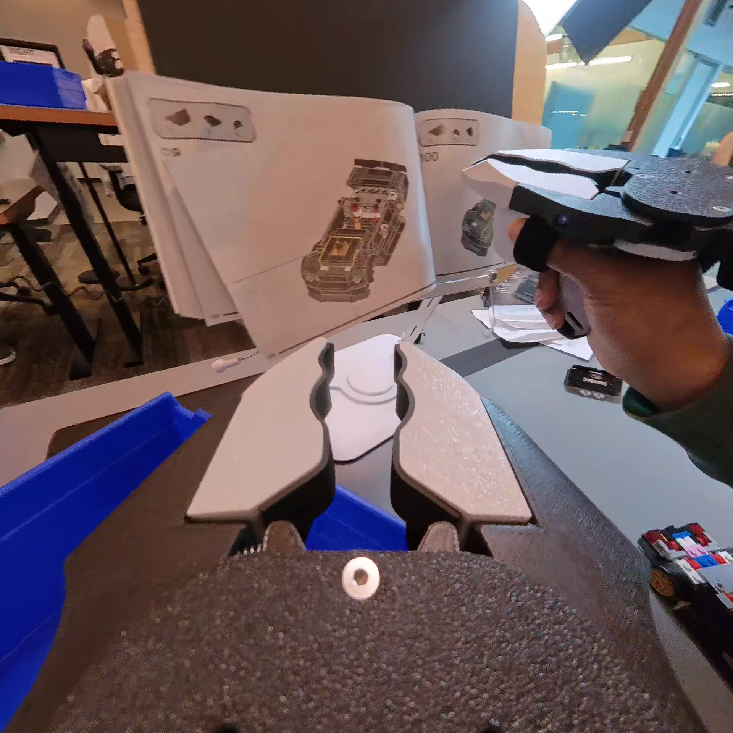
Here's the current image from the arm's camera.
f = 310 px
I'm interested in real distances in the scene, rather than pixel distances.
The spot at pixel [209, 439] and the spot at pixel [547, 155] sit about two hundred fifty-six millimetres from each other.
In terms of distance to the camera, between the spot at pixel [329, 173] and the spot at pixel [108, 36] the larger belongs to the spot at pixel [108, 36].
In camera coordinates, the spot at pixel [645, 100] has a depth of three thousand eight hundred twenty-two millimetres.
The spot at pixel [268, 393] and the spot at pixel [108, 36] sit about one thousand seven hundred forty-five millimetres from each other.
